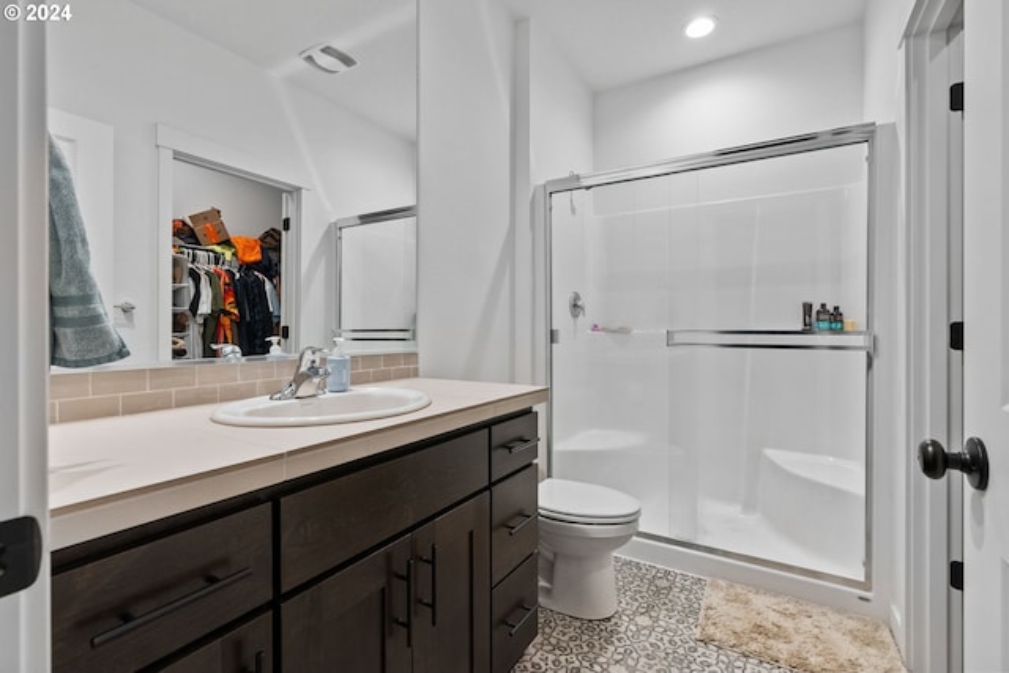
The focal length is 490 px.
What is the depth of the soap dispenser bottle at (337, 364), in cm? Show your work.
Edges: (338, 336), (338, 392)
Real span ≈ 16.7 cm
Span in the image = 392 − 336 = 56 px
Depth = focal length × real span / span in the image = 490 × 16.7 / 56 = 146.1 cm
